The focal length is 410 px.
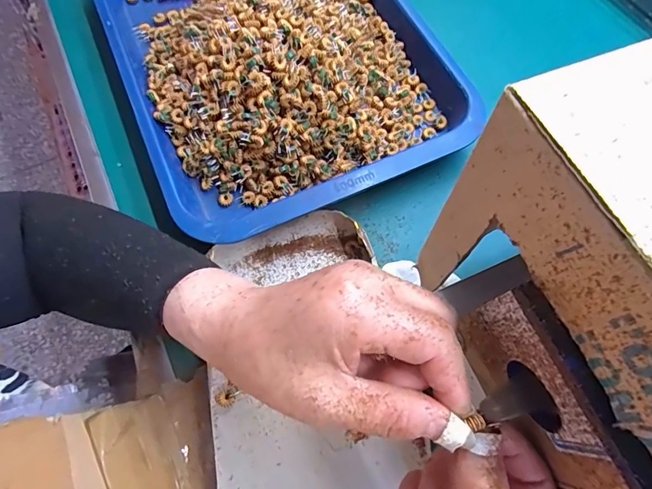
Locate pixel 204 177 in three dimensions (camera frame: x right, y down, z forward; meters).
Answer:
(-0.110, -0.061, 0.369)

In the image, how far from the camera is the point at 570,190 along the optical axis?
133 mm

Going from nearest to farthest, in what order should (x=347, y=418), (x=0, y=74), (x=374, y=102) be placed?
1. (x=347, y=418)
2. (x=374, y=102)
3. (x=0, y=74)

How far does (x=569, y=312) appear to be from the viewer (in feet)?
0.489

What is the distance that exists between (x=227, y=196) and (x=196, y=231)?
59 mm

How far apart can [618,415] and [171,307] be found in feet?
0.658

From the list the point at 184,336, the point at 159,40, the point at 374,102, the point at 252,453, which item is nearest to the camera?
the point at 184,336

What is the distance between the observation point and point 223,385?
0.309m

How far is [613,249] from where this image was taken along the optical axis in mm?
124

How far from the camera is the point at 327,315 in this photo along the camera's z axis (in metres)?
0.166

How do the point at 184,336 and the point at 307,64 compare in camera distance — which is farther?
the point at 307,64

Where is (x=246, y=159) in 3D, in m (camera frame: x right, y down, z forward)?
(-0.069, -0.075, 0.354)

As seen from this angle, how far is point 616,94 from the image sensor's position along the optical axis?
14.1cm

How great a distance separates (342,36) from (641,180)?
326mm

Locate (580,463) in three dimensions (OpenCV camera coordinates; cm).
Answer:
(10.4, 8.9, 16.5)

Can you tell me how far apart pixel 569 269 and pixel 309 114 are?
252 mm

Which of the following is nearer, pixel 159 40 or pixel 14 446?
pixel 14 446

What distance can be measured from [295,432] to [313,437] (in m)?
0.013

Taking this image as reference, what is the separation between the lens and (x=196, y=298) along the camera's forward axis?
21.5cm

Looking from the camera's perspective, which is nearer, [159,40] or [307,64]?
[307,64]

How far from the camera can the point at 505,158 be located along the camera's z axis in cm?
15.8

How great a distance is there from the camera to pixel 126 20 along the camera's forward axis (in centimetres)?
45.2

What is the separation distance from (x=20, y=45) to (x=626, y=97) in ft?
5.860
